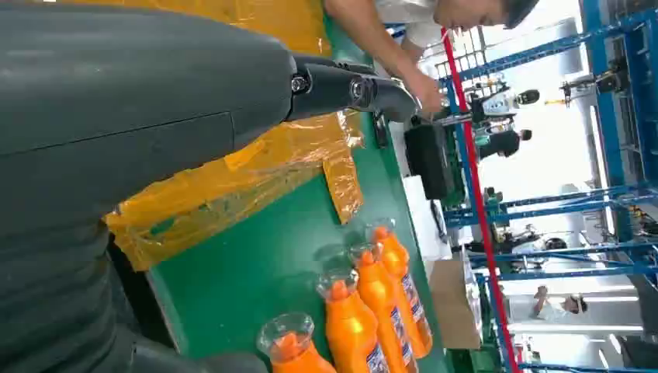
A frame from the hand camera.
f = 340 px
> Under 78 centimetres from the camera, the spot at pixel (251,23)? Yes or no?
Yes
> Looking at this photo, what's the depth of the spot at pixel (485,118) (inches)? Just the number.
99.5
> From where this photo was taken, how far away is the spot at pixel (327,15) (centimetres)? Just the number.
69.1
